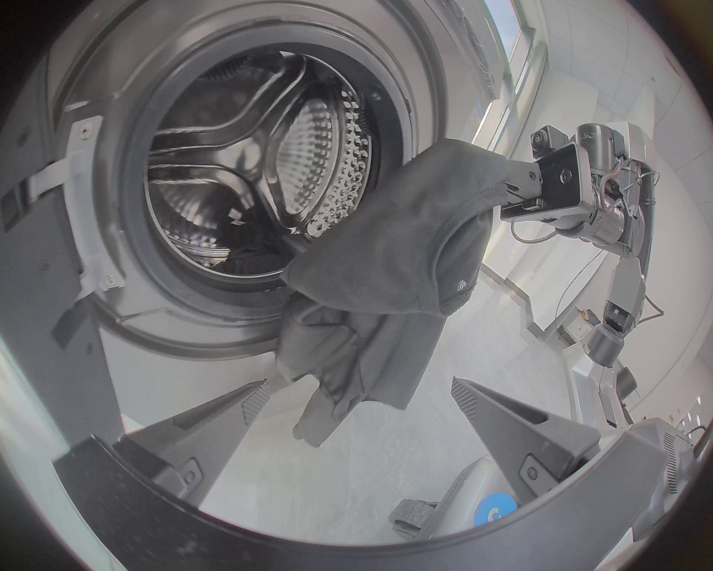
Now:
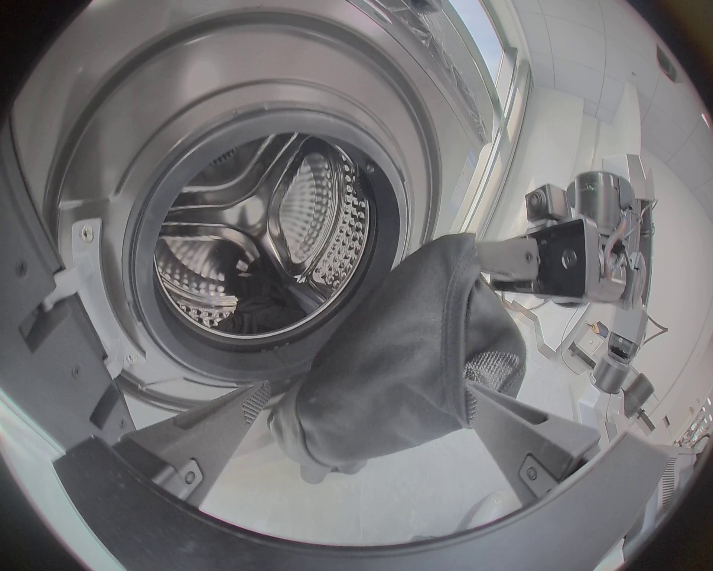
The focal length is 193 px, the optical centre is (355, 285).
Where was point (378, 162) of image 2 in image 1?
[386, 87]
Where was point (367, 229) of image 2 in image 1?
[368, 170]
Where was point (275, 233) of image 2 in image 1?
[271, 182]
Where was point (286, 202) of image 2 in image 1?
[284, 147]
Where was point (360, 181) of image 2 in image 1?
[364, 115]
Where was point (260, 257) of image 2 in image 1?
[254, 205]
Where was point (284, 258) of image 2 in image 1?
[279, 208]
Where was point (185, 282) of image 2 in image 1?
[176, 232]
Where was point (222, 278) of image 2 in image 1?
[214, 226]
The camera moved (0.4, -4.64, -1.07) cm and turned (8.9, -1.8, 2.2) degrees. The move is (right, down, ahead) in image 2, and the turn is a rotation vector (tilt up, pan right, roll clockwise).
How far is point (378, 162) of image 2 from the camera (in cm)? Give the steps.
Match in image 1: (386, 87)
Lens distortion: too large to triangulate
Estimated depth ~ 17.1 cm
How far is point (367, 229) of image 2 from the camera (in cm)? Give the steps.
Match in image 1: (368, 170)
Lens distortion: too large to triangulate
Estimated depth ~ 32.4 cm
